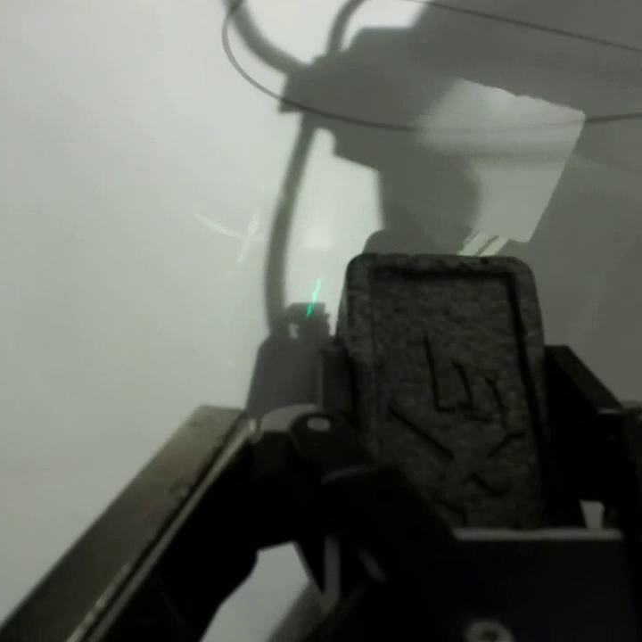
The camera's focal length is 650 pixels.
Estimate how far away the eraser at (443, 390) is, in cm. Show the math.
Physical size ~ 4.3 cm
Endpoints: (353, 391), (543, 390)
Size in the image = sqrt((543 - 353)**2 + (391 - 390)**2) = 190 px
Distance from the camera = focal length * physical size / size in the image = 650 * 4.3 / 190 = 14.7 cm
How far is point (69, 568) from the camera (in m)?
0.09
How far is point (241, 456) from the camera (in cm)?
11.4
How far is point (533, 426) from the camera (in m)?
0.14
